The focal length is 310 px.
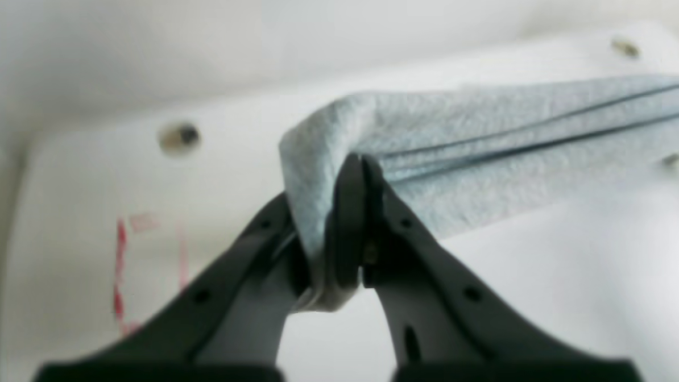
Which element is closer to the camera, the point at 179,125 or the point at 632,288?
the point at 632,288

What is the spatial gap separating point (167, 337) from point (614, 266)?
1.501 ft

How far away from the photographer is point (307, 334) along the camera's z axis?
317 millimetres

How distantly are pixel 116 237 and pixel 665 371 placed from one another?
0.617 metres

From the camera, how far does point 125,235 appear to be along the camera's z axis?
0.379 metres

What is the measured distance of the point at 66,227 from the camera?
388mm

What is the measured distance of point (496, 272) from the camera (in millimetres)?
351

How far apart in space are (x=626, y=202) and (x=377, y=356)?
36.7 centimetres

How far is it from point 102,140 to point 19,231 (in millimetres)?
155

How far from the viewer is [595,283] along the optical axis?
1.114ft

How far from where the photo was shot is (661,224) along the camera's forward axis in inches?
14.48

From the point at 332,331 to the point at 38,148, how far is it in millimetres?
512

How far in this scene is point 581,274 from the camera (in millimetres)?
345

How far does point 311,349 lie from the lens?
0.310m

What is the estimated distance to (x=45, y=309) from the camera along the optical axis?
337 millimetres

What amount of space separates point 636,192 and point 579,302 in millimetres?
180

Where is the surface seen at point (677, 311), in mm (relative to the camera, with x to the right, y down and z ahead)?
(363, 129, 320)

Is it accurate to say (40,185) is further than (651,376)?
Yes

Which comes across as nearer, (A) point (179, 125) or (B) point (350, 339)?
(B) point (350, 339)

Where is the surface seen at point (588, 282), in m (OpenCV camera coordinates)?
(0.278, 0.103, 0.340)

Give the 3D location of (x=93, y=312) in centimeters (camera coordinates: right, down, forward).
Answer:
(-26.8, 13.2, 33.3)
